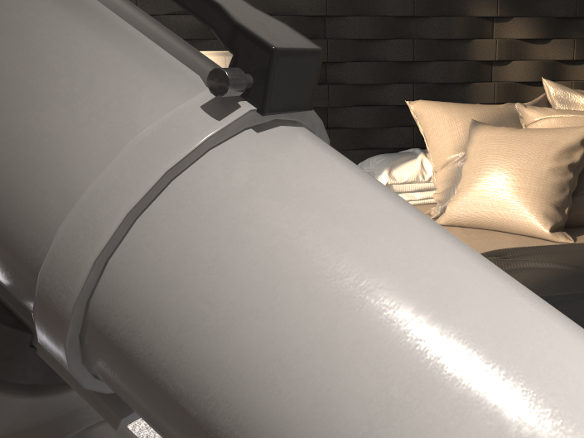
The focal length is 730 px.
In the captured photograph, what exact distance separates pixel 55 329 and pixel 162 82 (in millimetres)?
72

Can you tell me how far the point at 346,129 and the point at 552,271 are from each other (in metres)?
1.59

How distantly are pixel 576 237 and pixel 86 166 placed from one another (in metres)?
2.39

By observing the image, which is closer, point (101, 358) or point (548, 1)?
point (101, 358)

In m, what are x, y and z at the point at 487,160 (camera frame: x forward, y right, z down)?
(2.48, 0.68, -0.21)

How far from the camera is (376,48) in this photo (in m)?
3.31

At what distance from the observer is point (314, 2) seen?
3217mm

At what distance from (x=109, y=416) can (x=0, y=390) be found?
5 centimetres

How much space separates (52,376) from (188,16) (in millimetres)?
3055

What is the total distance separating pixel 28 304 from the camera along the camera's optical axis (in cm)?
22

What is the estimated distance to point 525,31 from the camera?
3.34m

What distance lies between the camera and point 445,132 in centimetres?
282

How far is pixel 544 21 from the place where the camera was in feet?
10.9

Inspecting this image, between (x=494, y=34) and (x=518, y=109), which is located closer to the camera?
(x=518, y=109)

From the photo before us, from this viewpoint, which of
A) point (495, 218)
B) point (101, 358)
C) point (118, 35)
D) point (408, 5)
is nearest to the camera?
point (101, 358)

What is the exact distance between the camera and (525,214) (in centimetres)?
233

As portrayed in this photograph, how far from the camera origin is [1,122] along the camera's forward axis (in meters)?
0.21

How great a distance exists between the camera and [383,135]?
3.39 m

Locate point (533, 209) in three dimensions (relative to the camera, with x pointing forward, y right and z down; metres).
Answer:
(2.32, 0.79, -0.03)

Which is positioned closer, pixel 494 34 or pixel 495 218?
pixel 495 218

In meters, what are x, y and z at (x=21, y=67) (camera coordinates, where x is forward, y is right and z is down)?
(0.21, -0.07, -0.04)

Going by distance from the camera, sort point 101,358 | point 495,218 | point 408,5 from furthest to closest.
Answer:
1. point 408,5
2. point 495,218
3. point 101,358

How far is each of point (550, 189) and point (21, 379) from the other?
2.28 m
